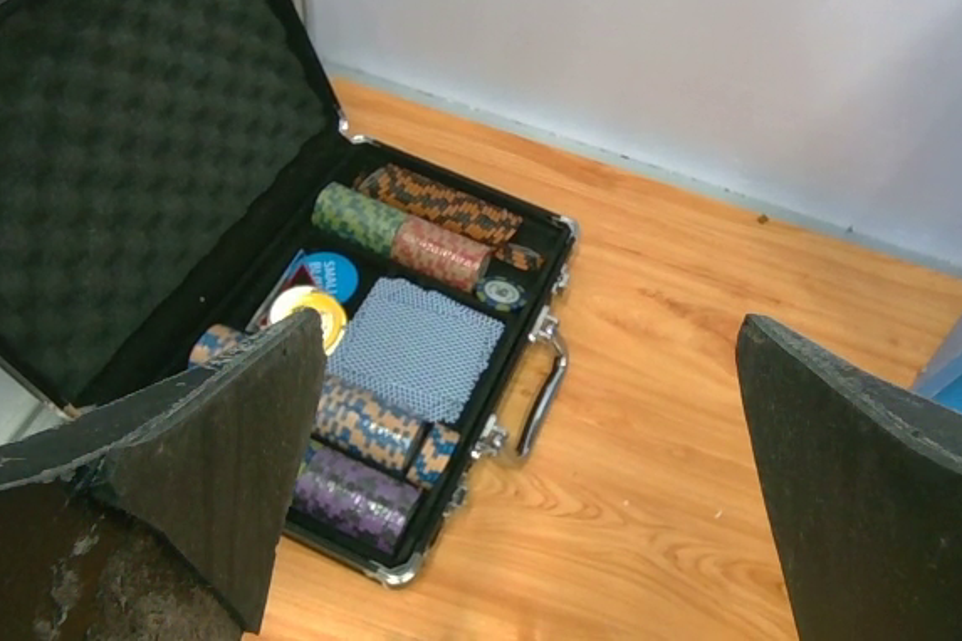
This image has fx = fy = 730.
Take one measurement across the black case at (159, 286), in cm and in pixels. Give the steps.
True size ~ 30.1 cm
Edges: (52, 404), (334, 97)
Size in pixels = sqrt((334 - 52)**2 + (404 - 97)**2) = 417 px
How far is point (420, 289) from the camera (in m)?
0.538
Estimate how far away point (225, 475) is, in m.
0.099
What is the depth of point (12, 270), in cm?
38.5
